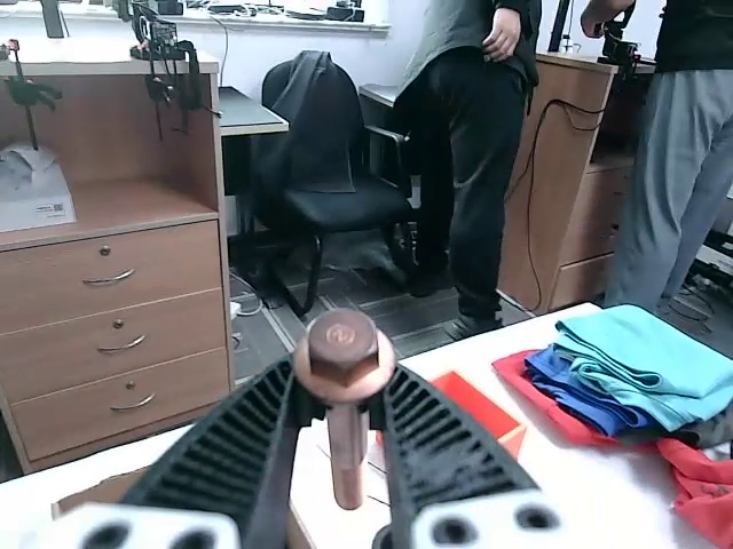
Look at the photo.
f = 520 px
**how far away is the spot at pixel x=30, y=326 from the camera in this shot
I need it in cm. A rough figure will do. Don't use digits.**
One hundred four centimetres.

**Based on this photo, what's the distance between the spot at pixel x=676, y=205 and the spot at pixel x=613, y=110? I need it in cm. A rough figure will do. Don't use digits.**
Forty-nine centimetres.

**the spot at pixel x=676, y=205 vs the spot at pixel x=91, y=245, which is further away**
The spot at pixel x=676, y=205.

**what depth is the spot at pixel x=190, y=337 at
I need it in cm. A rough figure will do. Don't use digits.**
One hundred twenty-three centimetres.

